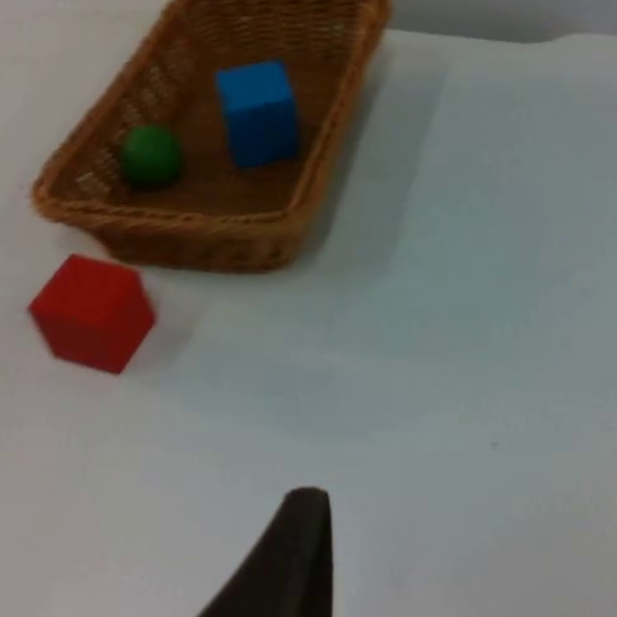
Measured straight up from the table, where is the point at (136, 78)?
2.2 inches
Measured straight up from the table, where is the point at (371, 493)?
0.0 inches
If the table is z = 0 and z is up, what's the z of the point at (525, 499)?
0.0 inches
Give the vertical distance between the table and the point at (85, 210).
2.5 inches
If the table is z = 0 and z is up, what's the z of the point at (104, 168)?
1.4 inches
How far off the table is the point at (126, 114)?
1.8 inches
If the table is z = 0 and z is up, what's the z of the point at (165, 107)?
0.9 inches
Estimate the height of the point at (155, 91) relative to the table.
1.4 inches
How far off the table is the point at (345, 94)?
2.5 inches
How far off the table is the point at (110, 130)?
1.9 inches
